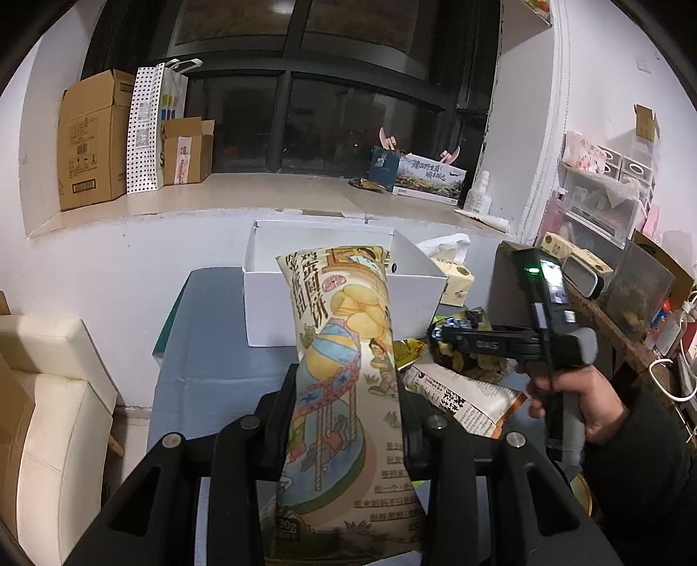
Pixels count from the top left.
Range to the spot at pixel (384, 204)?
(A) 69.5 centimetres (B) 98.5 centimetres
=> A
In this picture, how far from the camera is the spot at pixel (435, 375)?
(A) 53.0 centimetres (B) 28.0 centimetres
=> B
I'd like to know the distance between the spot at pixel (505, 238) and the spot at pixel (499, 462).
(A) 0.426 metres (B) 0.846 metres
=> B
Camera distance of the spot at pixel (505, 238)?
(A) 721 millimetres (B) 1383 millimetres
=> A
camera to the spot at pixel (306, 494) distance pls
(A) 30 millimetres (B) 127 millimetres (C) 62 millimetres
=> C
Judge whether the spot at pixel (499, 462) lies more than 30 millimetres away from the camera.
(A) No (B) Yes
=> B
